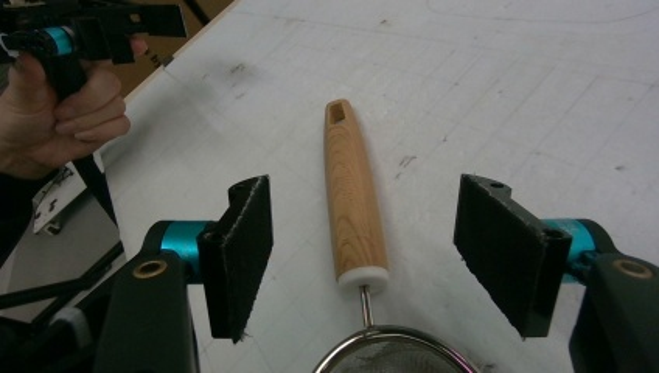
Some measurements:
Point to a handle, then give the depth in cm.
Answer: (355,202), 14.9 cm
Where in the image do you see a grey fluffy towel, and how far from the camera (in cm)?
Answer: No grey fluffy towel in this image.
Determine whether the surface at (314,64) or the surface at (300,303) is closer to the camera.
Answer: The surface at (300,303).
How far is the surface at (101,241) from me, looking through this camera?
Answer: 147.4 cm.
